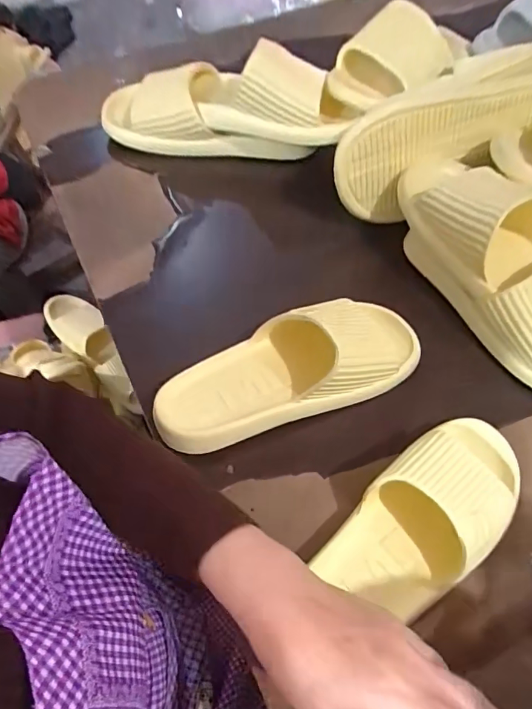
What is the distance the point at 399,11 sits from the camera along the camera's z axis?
0.64 meters

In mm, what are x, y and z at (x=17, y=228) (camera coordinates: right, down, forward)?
(-635, -280, 1338)

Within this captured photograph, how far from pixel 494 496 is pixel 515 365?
0.16m

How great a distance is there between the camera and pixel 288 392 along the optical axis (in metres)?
0.42

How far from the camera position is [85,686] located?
0.641ft

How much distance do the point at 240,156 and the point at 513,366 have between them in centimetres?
39.9

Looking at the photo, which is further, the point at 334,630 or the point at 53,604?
the point at 53,604

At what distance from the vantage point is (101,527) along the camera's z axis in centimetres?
29.4

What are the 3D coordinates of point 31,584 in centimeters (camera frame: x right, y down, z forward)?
(-13.0, 12.8, 23.1)

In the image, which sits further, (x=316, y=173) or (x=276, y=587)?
(x=316, y=173)

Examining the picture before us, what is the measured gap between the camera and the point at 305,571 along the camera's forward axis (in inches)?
9.86

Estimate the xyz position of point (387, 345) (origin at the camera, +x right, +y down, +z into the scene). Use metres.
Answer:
(0.106, 0.003, 0.426)

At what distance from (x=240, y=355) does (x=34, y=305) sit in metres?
1.15

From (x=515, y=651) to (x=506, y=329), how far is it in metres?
0.28

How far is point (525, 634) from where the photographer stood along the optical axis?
317mm

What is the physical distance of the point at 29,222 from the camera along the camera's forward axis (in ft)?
4.72

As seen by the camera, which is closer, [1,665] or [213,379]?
[1,665]

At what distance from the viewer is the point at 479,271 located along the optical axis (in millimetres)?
464

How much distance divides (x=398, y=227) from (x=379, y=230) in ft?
0.07

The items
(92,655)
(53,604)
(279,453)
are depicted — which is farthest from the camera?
(279,453)

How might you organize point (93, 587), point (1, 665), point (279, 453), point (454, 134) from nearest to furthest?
point (1, 665)
point (93, 587)
point (279, 453)
point (454, 134)

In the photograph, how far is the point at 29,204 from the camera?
4.727 feet

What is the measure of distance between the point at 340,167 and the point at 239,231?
11.6cm
